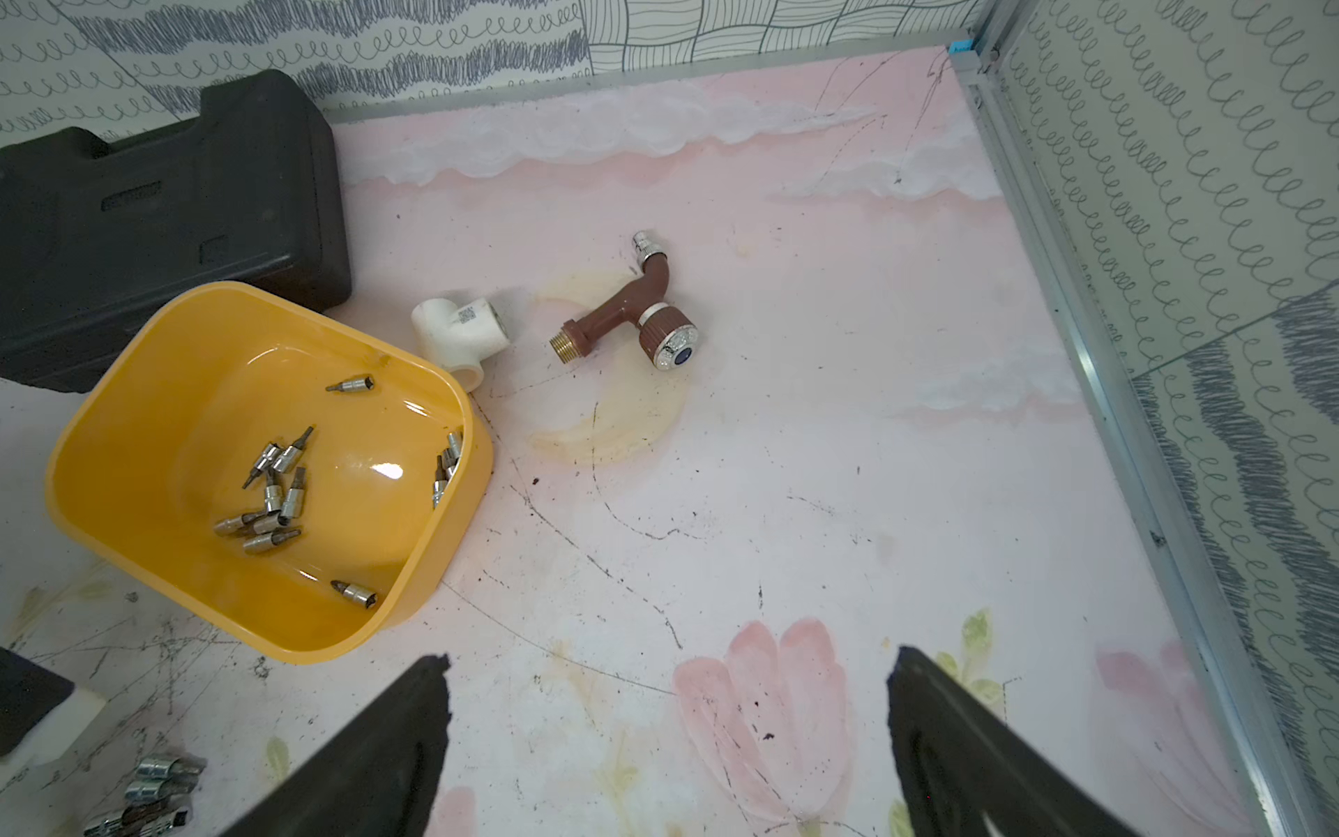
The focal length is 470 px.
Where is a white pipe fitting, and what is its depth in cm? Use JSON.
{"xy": [462, 335], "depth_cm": 32.7}
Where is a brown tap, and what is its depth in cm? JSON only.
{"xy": [639, 306], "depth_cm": 34.0}
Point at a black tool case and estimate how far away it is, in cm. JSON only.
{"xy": [178, 207], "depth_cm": 33.5}
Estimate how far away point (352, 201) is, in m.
0.411
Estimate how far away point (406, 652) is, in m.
0.299
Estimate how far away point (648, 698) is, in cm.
28.5
